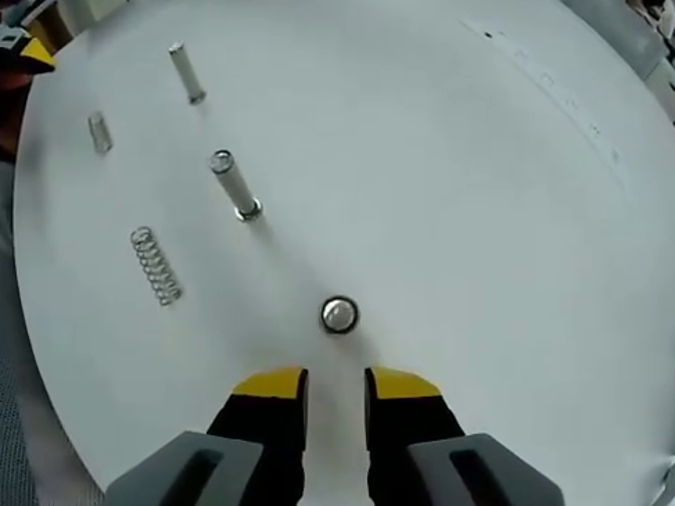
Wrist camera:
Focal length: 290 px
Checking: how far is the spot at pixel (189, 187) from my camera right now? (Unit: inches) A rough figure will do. Approximately 7 in.
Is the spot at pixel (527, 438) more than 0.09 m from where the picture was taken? Yes.
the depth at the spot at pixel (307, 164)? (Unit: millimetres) Approximately 186 mm.
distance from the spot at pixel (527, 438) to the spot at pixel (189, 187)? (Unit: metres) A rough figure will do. Approximately 0.29 m.
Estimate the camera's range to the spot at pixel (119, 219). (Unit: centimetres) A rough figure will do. Approximately 17 cm.
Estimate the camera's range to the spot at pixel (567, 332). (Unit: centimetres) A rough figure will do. Approximately 16 cm.
